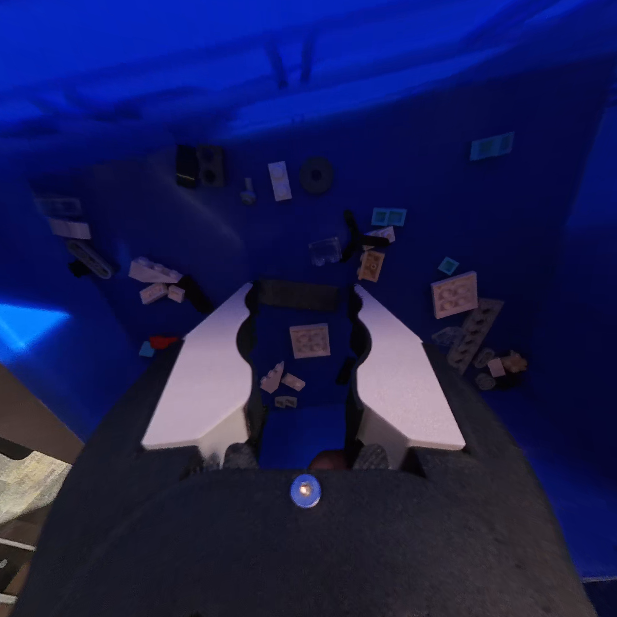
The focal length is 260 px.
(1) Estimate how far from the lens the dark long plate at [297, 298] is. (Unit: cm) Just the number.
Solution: 15.4
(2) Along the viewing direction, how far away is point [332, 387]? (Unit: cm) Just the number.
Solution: 19.5
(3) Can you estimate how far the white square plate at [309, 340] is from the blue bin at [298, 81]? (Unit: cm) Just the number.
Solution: 12.8
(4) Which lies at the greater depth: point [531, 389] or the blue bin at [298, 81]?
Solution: point [531, 389]
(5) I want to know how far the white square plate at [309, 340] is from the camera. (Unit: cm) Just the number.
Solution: 16.9
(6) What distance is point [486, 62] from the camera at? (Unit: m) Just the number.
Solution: 0.093
